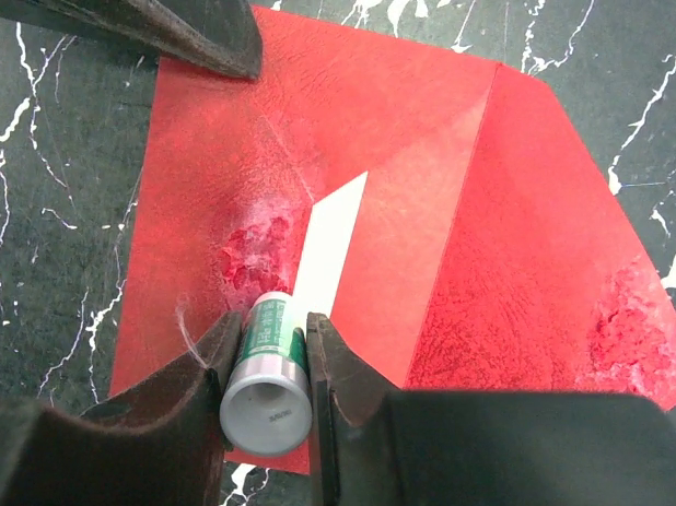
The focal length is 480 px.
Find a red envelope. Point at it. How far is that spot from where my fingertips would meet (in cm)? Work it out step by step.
Where the fingertips would meet: pixel (273, 323), depth ≈ 14.9 cm
Red envelope: pixel (392, 142), depth ≈ 16.0 cm
Ahead = object depth − fingertip depth = 16.0 − 14.9 = 1.1 cm
Right of the fingertips ≈ 3.9 cm
Down from the fingertips ≈ -6.0 cm
Total distance = √(ahead² + right² + down²) = √(1.1² + 3.9² + (-6.0)²) = 7.2 cm
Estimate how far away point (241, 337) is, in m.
0.146
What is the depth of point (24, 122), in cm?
16.1
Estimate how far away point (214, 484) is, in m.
0.097
